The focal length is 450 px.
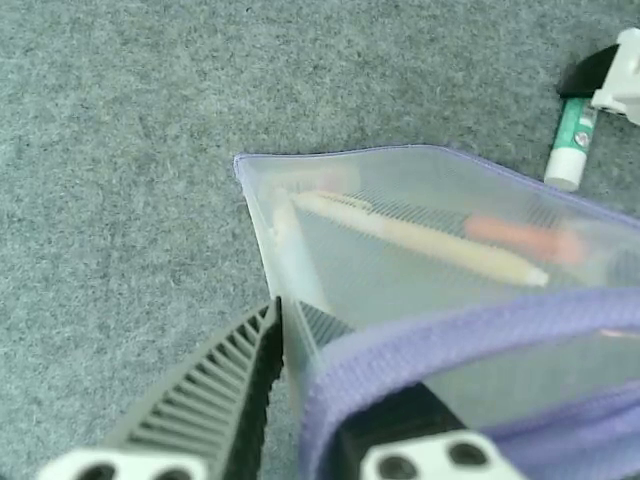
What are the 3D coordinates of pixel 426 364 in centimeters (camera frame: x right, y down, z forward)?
(2.2, 2.5, 9.1)

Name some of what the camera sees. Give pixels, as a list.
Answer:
- cream pen (420,240)
- orange pen (520,236)
- pouch (420,271)

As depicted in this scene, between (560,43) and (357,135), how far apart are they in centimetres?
15.8

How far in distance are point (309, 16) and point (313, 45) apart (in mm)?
20

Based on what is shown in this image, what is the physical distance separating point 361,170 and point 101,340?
17.7cm

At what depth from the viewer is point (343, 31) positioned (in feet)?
0.965

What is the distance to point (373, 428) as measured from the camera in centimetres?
8.6

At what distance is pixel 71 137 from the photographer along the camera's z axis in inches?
10.59

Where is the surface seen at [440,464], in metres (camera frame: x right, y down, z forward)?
(0.020, 0.036, 0.073)

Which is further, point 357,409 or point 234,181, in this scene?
point 234,181

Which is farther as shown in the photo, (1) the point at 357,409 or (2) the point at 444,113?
(2) the point at 444,113

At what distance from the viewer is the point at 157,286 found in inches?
10.41

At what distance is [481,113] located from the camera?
0.297 m

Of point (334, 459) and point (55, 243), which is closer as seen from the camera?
point (334, 459)

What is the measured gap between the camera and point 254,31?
0.945 ft

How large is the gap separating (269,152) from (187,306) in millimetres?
105

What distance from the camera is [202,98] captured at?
0.280 meters

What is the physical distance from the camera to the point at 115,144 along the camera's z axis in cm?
27.1
